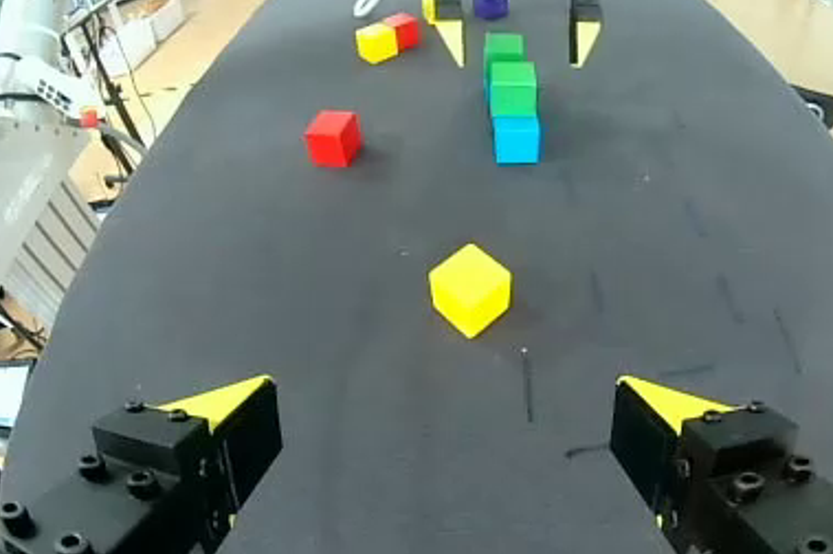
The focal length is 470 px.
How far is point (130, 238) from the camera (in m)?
0.30
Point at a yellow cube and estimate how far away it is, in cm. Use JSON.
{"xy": [471, 286], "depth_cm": 22.5}
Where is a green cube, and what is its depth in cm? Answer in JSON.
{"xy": [515, 78], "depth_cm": 30.3}
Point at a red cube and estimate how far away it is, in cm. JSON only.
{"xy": [332, 137], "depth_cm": 32.0}
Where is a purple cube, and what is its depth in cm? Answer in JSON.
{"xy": [489, 5], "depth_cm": 50.0}
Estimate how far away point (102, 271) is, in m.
0.28
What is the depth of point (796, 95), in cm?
38.9
